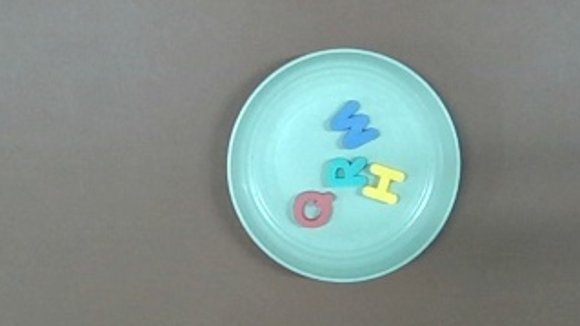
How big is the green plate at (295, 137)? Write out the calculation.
Actual size: about 19.8 cm
Edges: (343, 50), (343, 281)
Apparent size = 281 - 50 = 231 px
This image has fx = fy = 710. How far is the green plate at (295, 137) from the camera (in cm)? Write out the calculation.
Distance = focal length * actual size / apparent size = 710 * 19.8 / 231 = 60.9 cm
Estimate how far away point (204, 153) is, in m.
0.620
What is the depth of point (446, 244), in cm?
63.4
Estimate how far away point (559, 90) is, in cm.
63.3
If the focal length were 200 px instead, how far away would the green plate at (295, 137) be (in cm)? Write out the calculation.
Distance = focal length * actual size / apparent size = 200 * 19.8 / 231 = 17.1 cm
